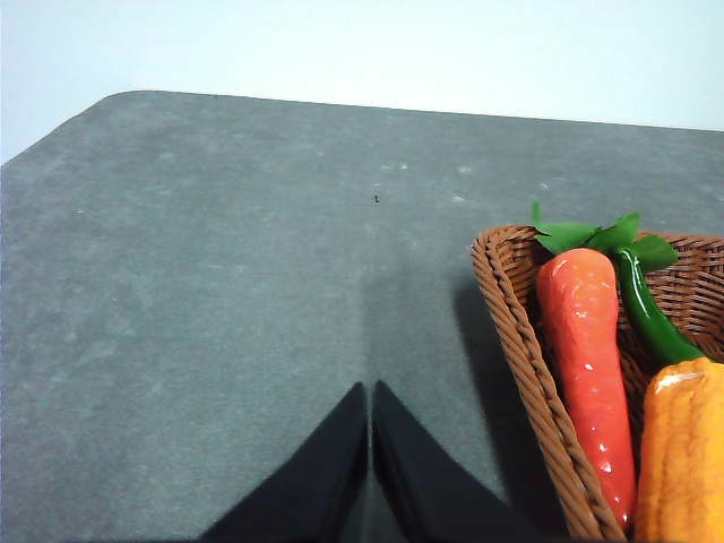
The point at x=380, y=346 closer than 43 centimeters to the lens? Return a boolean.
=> True
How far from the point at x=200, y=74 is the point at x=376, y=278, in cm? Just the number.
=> 48.0
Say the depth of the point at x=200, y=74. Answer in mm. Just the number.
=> 694
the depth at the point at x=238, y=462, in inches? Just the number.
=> 9.5
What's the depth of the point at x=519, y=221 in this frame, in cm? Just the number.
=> 46.5
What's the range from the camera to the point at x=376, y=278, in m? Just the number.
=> 0.375
